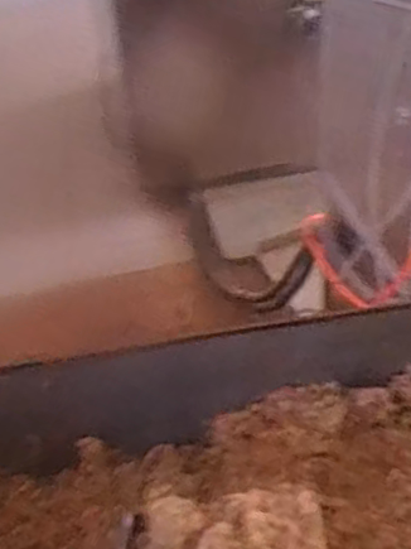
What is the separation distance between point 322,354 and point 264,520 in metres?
0.359

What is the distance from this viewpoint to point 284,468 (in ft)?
3.079

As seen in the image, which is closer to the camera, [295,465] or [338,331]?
[295,465]

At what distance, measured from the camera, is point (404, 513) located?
0.879 m

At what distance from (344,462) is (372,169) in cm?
51.4

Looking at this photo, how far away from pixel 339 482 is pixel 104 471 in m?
0.308

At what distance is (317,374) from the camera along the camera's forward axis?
1.099 meters

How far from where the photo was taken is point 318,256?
5.545 ft

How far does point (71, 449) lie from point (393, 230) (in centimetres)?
58.0

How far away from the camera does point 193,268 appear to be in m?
2.365

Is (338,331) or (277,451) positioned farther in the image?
(338,331)

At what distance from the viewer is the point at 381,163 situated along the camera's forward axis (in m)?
1.215

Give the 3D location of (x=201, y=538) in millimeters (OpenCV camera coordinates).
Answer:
(-5, 258, 769)

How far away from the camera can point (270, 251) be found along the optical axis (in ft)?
8.467

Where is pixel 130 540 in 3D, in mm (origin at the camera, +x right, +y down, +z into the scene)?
(-80, 277, 815)

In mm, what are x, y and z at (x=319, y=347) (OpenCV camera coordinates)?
(167, 103, 1095)

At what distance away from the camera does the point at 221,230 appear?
2.576m

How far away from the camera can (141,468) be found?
101.0cm

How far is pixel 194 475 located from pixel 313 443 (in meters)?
0.157

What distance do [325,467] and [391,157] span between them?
52.4 centimetres
